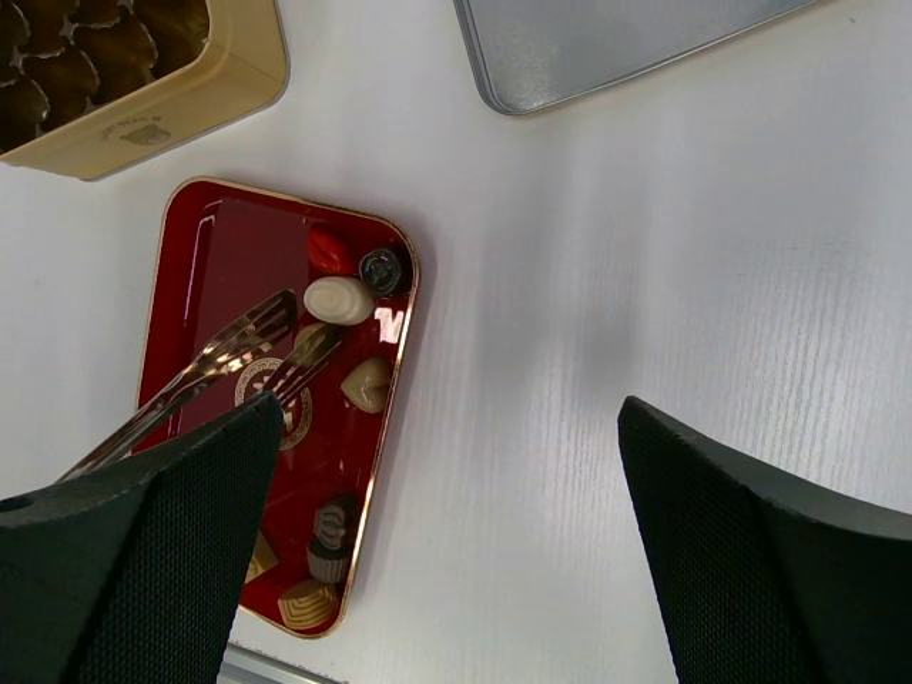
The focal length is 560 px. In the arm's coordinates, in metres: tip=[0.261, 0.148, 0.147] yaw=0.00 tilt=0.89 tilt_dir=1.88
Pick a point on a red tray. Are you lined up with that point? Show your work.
Red tray: at (232, 248)
Going straight down, the gripper lands at: (549, 368)
Offset right in the picture ~ -0.188 m
Offset up in the picture ~ 0.065 m
Picture right, in the arm's axes = (cos(yaw), sin(yaw)) = (cos(0.00), sin(0.00)) = (1.000, 0.000)
Picture up, in the arm's axes = (-sin(yaw), cos(yaw)) = (0.000, 1.000)
Move = offset right * picture right + offset up * picture up = -0.188 * (1.000, 0.000) + 0.065 * (0.000, 1.000) = (-0.188, 0.065) m
Goal = tip + move = (0.261, 0.148) + (-0.188, 0.065) = (0.073, 0.213) m
Distance to move = sqrt((-0.188)**2 + 0.065**2) = 0.199 m
Lined up (within 0.02 m)? 0.199 >= 0.02, so no
